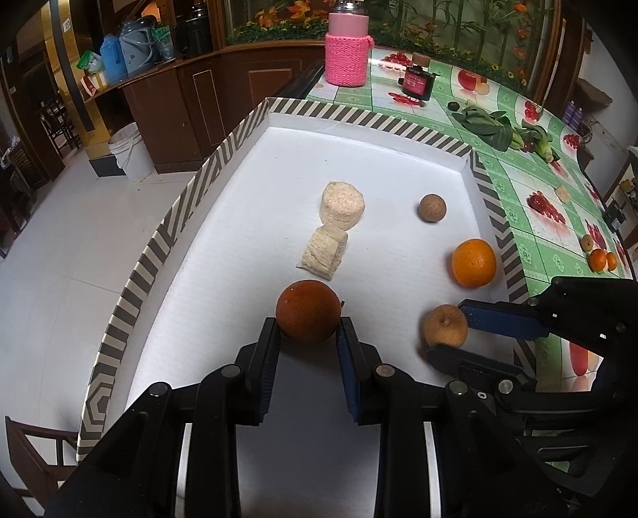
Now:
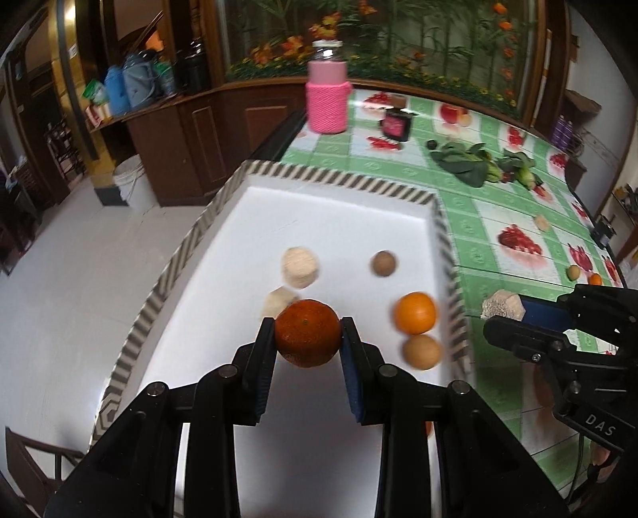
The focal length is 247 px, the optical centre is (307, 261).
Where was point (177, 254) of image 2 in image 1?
[191, 187]
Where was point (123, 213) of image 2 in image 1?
[119, 182]
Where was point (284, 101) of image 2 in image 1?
[289, 64]
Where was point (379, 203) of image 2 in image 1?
[416, 150]
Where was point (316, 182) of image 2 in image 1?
[347, 123]
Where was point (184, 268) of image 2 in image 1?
[198, 206]
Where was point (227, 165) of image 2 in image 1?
[228, 128]
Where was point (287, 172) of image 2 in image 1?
[315, 110]
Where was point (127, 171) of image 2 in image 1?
[123, 138]
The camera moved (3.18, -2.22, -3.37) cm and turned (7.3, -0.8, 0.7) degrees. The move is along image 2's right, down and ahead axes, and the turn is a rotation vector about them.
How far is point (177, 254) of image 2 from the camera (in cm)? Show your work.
In image 1: (191, 187)
Lens distortion: too large to triangulate
Estimated depth ≈ 17.5 cm
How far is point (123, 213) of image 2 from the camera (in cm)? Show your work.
In image 1: (119, 182)
Lens distortion: too large to triangulate
Estimated depth ≈ 152.3 cm
